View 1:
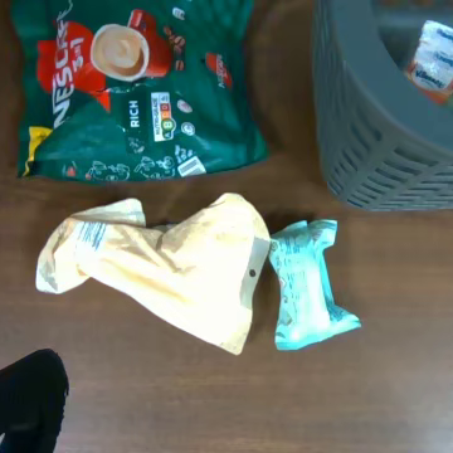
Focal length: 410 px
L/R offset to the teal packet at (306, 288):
16mm right
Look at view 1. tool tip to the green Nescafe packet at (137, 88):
341mm
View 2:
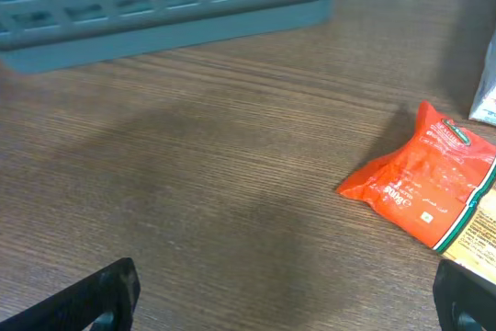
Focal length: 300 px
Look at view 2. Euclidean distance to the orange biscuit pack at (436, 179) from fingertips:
122mm
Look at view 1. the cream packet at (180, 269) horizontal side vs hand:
left
